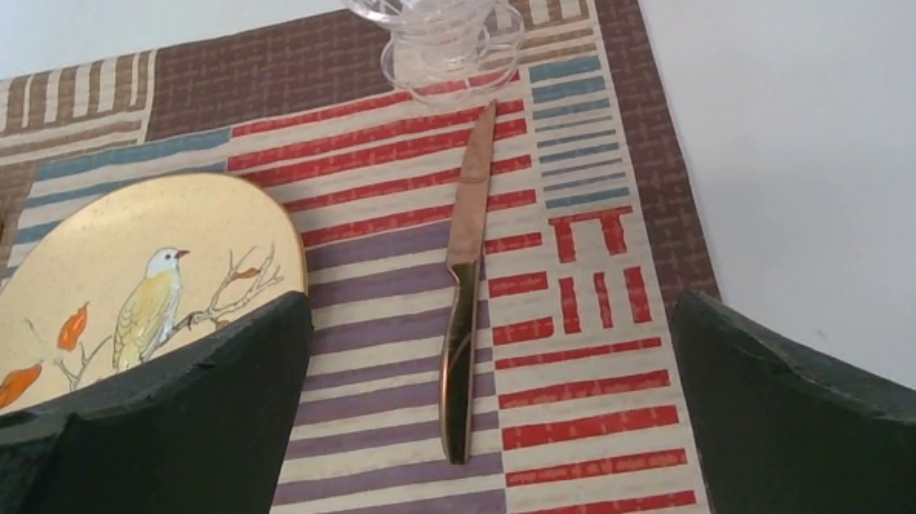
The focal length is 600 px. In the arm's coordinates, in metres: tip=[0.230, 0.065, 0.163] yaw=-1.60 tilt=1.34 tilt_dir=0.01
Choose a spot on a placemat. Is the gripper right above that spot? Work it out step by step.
Placemat: pixel (576, 503)
Spot straight below the gripper: (544, 408)
Gap right in the image ≈ 0.012 m
Gap up in the image ≈ -0.043 m
Image right, in the arm's axes = (cos(yaw), sin(yaw)) = (cos(-1.60), sin(-1.60)) = (-0.029, -1.000)
Image up, in the arm's axes = (-sin(yaw), cos(yaw)) = (1.000, -0.029)
Move = gap right * image right + gap up * image up = 0.012 * (-0.029, -1.000) + (-0.043) * (1.000, -0.029) = (-0.043, -0.011) m
Target = tip + move = (0.230, 0.065) + (-0.043, -0.011) = (0.187, 0.054) m
Length of the move = sqrt((-0.043)^2 + (-0.011)^2) = 0.044 m
Lined up (within 0.02 m)? 0.044 >= 0.02, so no
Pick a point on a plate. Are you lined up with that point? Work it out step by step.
Plate: pixel (165, 260)
Spot straight below the gripper: (544, 408)
Gap right in the image ≈ -0.224 m
Gap up in the image ≈ 0.093 m
Image right, in the arm's axes = (cos(yaw), sin(yaw)) = (cos(-1.60), sin(-1.60)) = (-0.029, -1.000)
Image up, in the arm's axes = (-sin(yaw), cos(yaw)) = (1.000, -0.029)
Move = gap right * image right + gap up * image up = -0.224 * (-0.029, -1.000) + 0.093 * (1.000, -0.029) = (0.099, 0.221) m
Target = tip + move = (0.230, 0.065) + (0.099, 0.221) = (0.329, 0.286) m
Length of the move = sqrt(0.099^2 + 0.221^2) = 0.242 m
Lined up (within 0.02 m)? 0.242 >= 0.02, so no
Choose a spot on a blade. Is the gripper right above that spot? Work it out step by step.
Blade: pixel (473, 180)
Spot straight below the gripper: (544, 408)
Gap right in the image ≈ -0.038 m
Gap up in the image ≈ 0.133 m
Image right, in the arm's axes = (cos(yaw), sin(yaw)) = (cos(-1.60), sin(-1.60)) = (-0.029, -1.000)
Image up, in the arm's axes = (-sin(yaw), cos(yaw)) = (1.000, -0.029)
Move = gap right * image right + gap up * image up = -0.038 * (-0.029, -1.000) + 0.133 * (1.000, -0.029) = (0.134, 0.034) m
Target = tip + move = (0.230, 0.065) + (0.134, 0.034) = (0.364, 0.099) m
Length of the move = sqrt(0.134^2 + 0.034^2) = 0.138 m
Lined up (within 0.02 m)? 0.138 >= 0.02, so no
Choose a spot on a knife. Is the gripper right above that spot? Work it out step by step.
Knife: pixel (467, 233)
Spot straight below the gripper: (544, 408)
Gap right in the image ≈ -0.041 m
Gap up in the image ≈ 0.099 m
Image right, in the arm's axes = (cos(yaw), sin(yaw)) = (cos(-1.60), sin(-1.60)) = (-0.029, -1.000)
Image up, in the arm's axes = (-sin(yaw), cos(yaw)) = (1.000, -0.029)
Move = gap right * image right + gap up * image up = -0.041 * (-0.029, -1.000) + 0.099 * (1.000, -0.029) = (0.100, 0.038) m
Target = tip + move = (0.230, 0.065) + (0.100, 0.038) = (0.330, 0.103) m
Length of the move = sqrt(0.100^2 + 0.038^2) = 0.107 m
Lined up (within 0.02 m)? 0.107 >= 0.02, so no
